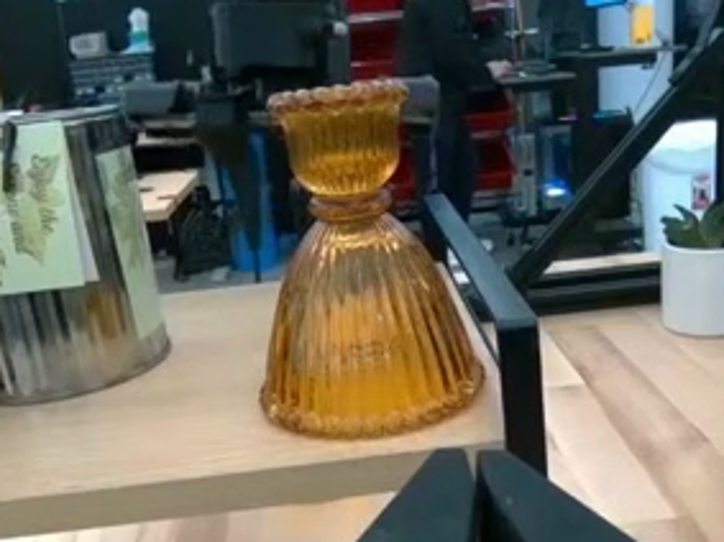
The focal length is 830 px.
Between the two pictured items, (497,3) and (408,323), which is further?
(497,3)

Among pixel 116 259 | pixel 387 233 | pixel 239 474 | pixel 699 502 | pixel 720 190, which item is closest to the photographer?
pixel 239 474

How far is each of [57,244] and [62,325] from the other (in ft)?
0.10

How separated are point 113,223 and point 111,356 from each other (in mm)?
45

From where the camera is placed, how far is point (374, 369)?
222 mm

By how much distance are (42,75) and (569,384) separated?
328.4cm

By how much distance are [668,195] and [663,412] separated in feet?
1.04

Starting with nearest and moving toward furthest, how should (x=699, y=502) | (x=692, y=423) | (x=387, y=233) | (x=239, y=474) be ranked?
(x=239, y=474) < (x=387, y=233) < (x=699, y=502) < (x=692, y=423)

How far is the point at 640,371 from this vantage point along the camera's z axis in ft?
2.03

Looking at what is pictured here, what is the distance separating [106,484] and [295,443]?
0.05 m

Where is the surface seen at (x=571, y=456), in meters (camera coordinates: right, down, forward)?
(0.131, 0.116, 0.501)

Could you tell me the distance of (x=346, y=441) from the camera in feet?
0.72

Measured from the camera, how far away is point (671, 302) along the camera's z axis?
0.69 m

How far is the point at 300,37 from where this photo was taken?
0.45 metres

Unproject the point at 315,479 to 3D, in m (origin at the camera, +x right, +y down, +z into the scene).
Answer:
(-0.012, 0.054, 0.210)

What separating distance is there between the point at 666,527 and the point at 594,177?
0.41 m

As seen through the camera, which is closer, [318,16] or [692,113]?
[318,16]

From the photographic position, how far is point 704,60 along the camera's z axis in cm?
72.4

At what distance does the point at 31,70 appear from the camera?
3.43m

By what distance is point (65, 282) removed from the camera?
266mm

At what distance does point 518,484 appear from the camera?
0.09 metres

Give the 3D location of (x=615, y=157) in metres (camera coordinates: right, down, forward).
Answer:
(0.229, -0.101, 0.749)

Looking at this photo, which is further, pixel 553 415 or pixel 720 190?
pixel 720 190
